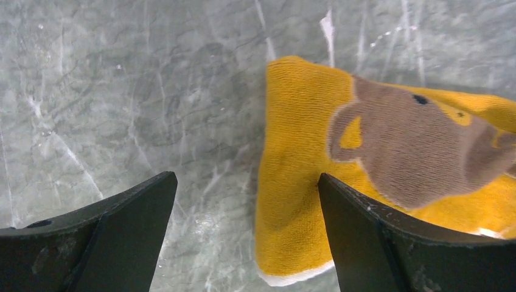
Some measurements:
(1) Should the TCP slide left or right to align with the yellow towel at pixel (414, 144)?
Solution: right
(2) How far ahead, along the approach direction, is the yellow towel at pixel (414, 144) from the gripper fingers? Use cm.
Solution: 2.2
